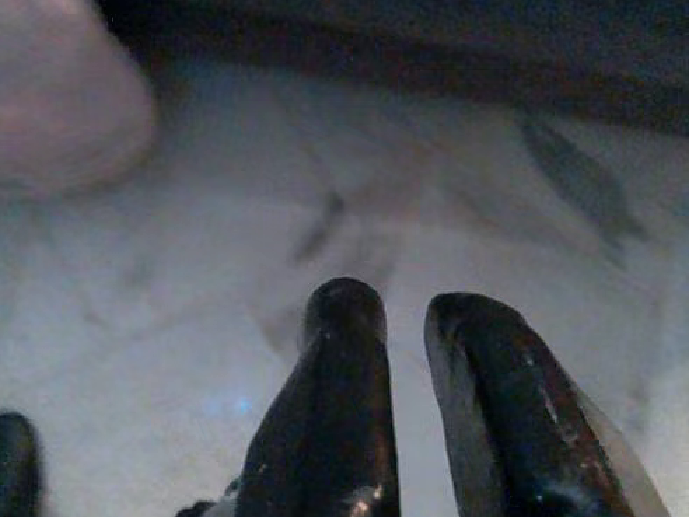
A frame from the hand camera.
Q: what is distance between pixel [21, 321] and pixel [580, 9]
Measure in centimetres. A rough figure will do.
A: 62 cm.
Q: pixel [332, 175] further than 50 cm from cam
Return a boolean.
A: True
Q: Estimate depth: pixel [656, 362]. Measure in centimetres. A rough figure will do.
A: 68 cm.
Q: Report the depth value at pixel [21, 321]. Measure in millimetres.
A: 612 mm.
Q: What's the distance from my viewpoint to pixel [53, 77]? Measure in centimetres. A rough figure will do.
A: 41 cm.
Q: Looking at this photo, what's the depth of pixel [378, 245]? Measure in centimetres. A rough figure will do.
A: 68 cm.
